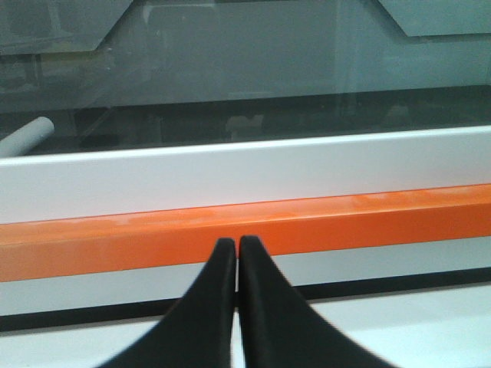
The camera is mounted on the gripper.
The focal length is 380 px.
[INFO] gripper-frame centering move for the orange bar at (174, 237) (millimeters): 33 to the left, then 38 down
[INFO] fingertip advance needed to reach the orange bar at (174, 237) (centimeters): 7.5
